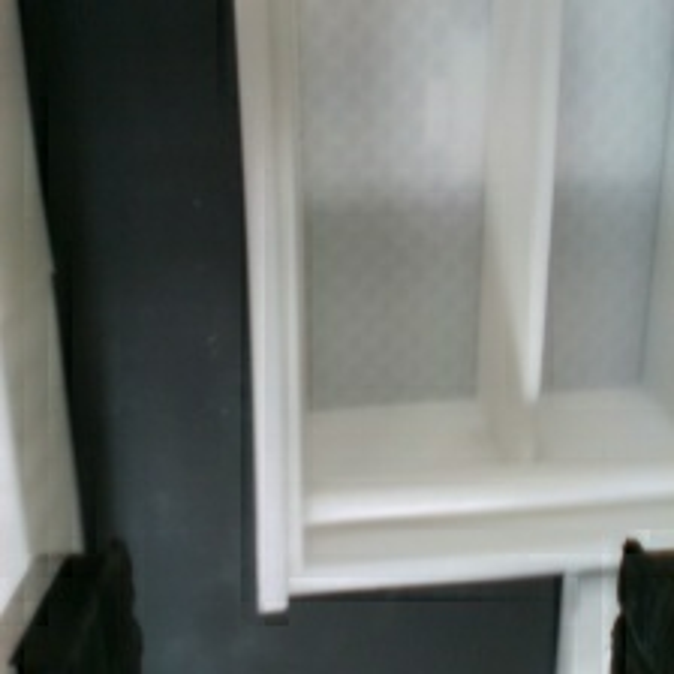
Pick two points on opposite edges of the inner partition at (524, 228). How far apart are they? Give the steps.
True span ≈ 2.2 cm
Endpoints: (487, 227), (550, 230)
Span in the image = √((550 - 487)² + (230 - 227)²) = 63 px
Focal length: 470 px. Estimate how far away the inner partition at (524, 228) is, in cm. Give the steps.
Depth = focal length × true span / span in the image = 470 × 2.2 / 63 = 16.4 cm
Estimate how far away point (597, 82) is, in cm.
15.8
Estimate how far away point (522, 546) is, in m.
0.122
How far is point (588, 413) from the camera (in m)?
0.173
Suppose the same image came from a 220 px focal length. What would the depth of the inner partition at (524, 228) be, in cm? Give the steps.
Depth = focal length × true span / span in the image = 220 × 2.2 / 63 = 7.7 cm
